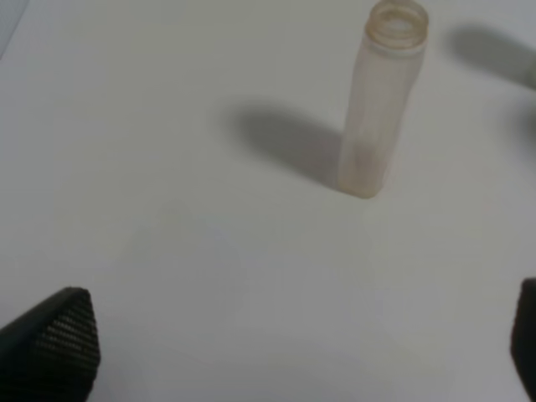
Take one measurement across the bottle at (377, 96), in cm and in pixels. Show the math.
Physical size ≈ 3.8 cm
Endpoints: (351, 89), (404, 104)
Apparent size = √((404 - 351)² + (104 - 89)²) = 55 px
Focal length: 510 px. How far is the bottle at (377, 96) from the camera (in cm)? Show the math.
Depth = focal length · physical size / apparent size = 510 · 3.8 / 55 = 35.2 cm
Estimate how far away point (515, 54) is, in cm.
55.0
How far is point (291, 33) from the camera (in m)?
0.566
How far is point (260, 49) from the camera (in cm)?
54.8
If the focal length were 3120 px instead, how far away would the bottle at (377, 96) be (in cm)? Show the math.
Depth = focal length · physical size / apparent size = 3120 · 3.8 / 55 = 215.6 cm
